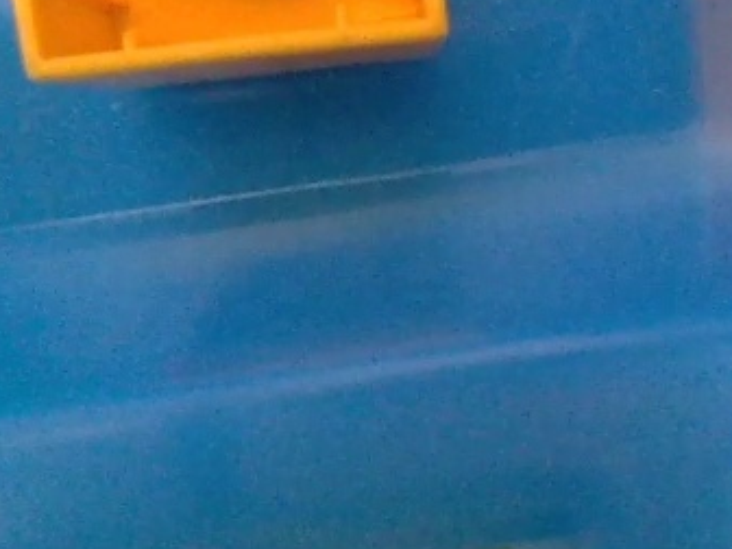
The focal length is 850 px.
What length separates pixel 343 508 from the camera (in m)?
0.041

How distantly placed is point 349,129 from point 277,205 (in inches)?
0.43

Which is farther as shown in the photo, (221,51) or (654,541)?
(221,51)

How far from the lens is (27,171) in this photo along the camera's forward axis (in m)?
0.093

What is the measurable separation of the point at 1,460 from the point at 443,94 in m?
0.061

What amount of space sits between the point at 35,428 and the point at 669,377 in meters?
0.029

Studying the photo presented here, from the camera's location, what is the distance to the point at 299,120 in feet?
0.297

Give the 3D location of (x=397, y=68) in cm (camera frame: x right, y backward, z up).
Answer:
(0.3, -8.9, 2.1)

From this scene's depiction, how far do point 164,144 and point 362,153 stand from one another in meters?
0.021

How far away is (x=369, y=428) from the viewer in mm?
39

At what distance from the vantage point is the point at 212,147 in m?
0.091

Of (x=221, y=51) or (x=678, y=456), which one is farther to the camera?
(x=221, y=51)

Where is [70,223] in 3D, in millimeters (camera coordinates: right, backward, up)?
(-31, -93, 5)

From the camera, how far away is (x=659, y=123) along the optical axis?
0.287 feet

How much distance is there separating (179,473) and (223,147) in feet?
0.186

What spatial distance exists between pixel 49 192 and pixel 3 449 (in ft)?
0.187

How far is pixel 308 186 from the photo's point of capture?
0.091 m

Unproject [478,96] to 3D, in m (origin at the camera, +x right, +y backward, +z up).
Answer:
(0.012, -0.089, 0.018)

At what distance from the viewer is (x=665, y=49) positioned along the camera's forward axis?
0.285 ft

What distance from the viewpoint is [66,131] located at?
9.2 cm

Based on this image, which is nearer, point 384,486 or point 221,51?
point 384,486
